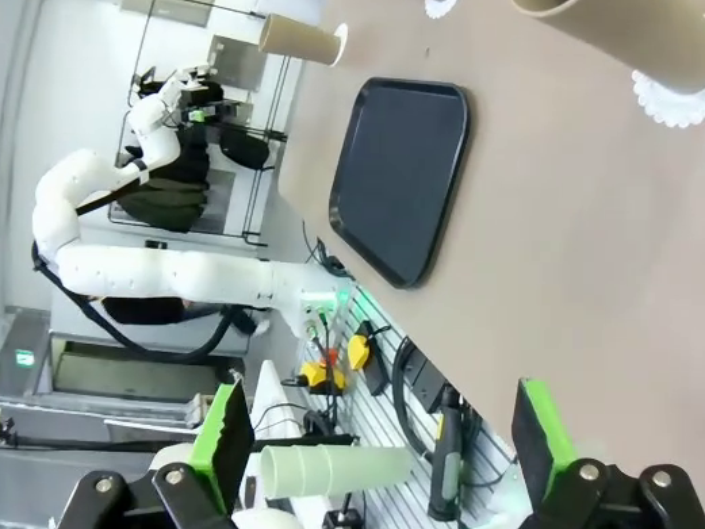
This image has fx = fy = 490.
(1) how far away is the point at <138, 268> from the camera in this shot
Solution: Roughly 97.0 centimeters from the viewpoint.
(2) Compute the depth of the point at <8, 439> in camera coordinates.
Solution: Somewhere near 67.5 centimeters.
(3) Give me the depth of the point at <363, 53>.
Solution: That's 83.7 centimeters.
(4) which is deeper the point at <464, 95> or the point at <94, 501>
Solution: The point at <464, 95> is deeper.
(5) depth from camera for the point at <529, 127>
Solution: I'd estimate 44.8 centimeters.
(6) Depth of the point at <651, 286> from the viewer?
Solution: Roughly 31.5 centimeters from the viewpoint.
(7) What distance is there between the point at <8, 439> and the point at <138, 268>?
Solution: 44.6 centimeters
